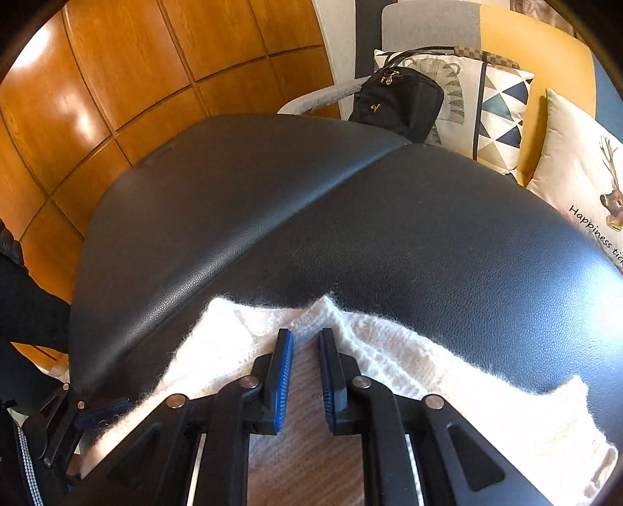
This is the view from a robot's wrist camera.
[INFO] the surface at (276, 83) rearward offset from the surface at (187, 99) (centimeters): 19.8
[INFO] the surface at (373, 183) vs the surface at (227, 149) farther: surface at (227, 149)
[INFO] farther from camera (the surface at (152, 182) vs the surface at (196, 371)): surface at (152, 182)
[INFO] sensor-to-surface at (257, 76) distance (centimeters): 80.9
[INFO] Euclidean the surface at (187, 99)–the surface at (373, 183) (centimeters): 95.0
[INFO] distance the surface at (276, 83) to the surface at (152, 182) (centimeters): 88.9
